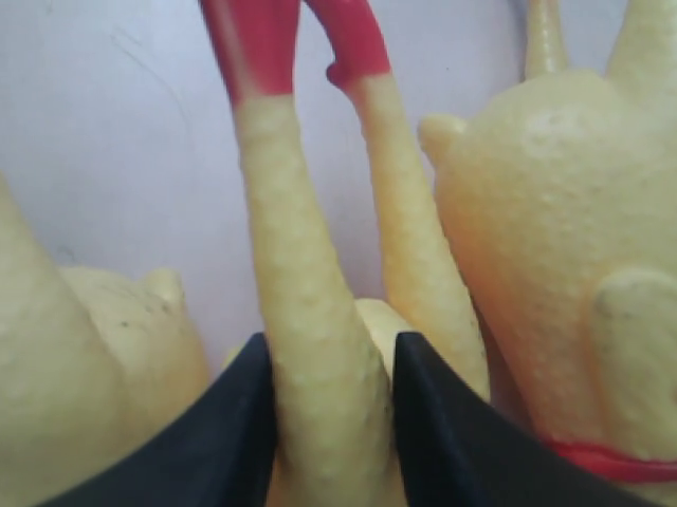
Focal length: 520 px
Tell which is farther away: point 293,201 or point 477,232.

point 477,232

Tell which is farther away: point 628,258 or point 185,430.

point 628,258

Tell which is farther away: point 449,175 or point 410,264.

point 449,175

